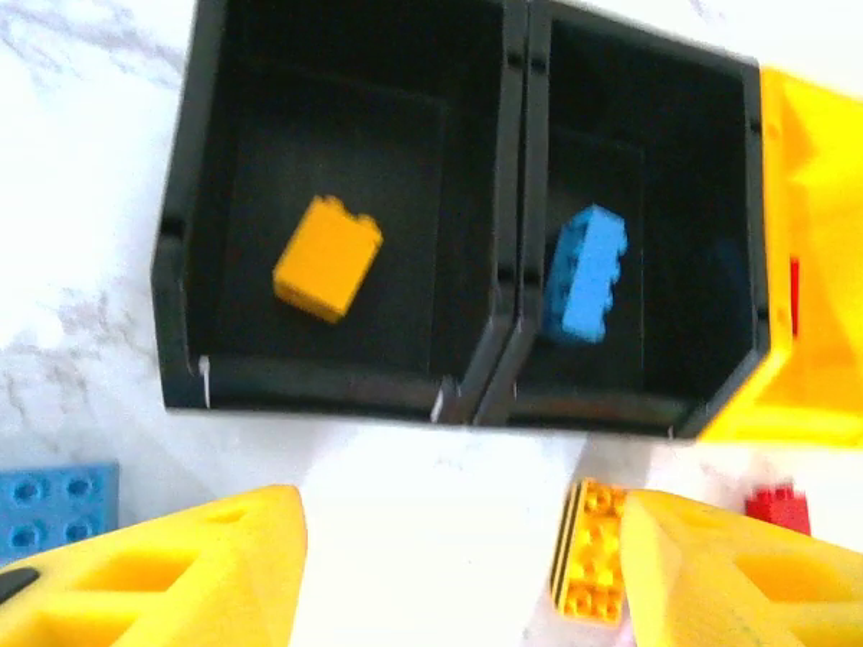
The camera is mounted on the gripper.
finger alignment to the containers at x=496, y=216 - 0.011m to the right, 0.010m up
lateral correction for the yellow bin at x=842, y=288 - Right
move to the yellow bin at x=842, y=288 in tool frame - 0.222m to the right, 0.062m down, 0.239m forward
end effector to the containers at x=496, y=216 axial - 0.138m
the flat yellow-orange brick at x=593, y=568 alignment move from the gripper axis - 0.060m to the right, 0.149m down
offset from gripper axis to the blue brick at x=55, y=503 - 0.149m to the left, 0.079m down
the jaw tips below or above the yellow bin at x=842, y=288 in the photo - Below
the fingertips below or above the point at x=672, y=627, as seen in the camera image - Above
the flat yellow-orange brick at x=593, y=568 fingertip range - 0.195m
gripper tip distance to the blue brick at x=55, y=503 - 0.185m
